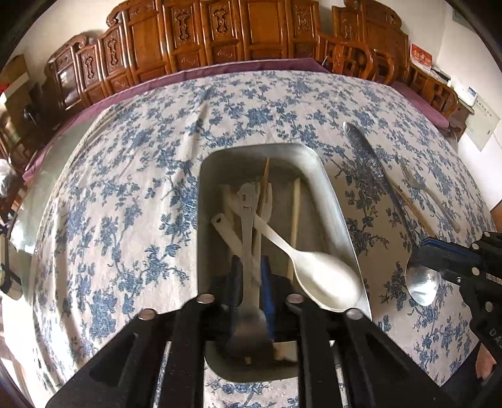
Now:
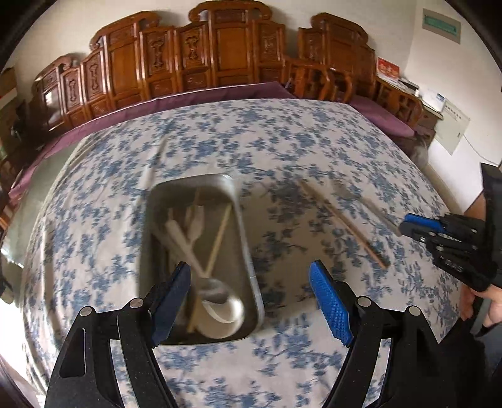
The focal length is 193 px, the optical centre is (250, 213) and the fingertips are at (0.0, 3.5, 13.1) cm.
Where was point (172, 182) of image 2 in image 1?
[230, 150]
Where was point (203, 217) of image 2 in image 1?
[271, 198]
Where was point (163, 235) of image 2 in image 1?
[221, 219]
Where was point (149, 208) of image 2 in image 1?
[202, 182]
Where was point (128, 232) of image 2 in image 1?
[167, 215]
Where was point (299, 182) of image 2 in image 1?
[370, 164]
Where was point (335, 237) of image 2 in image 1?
[410, 229]
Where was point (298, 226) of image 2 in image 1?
[377, 214]
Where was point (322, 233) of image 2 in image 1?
[399, 224]
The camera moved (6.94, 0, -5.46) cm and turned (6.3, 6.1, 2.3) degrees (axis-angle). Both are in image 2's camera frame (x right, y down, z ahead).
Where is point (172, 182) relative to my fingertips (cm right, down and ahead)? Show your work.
In image 1: (230, 150)
Lens distortion: too large to triangulate
Depth ≈ 25.5 cm
Right of the camera ≈ -11.1 cm
Down from the camera ≈ -4.5 cm
From the fingertips = (right, down, depth) - fingertips = (-11.1, -4.5, 25.5) - (0.0, 3.5, 13.1) = (-11.1, -8.0, 12.4) cm
If I closed now, would that point be between the fingertips? no
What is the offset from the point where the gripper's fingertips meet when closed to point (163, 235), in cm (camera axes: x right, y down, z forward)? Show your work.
In image 1: (221, 219)
Lens distortion: too large to triangulate
Depth ≈ 24.9 cm
Right of the camera ≈ -12.1 cm
Down from the camera ≈ 3.1 cm
From the fingertips = (right, down, depth) - fingertips = (-12.1, 3.1, 24.9) - (0.0, 3.5, 13.1) = (-12.1, -0.4, 11.8) cm
If I closed now, would that point be between the fingertips? no
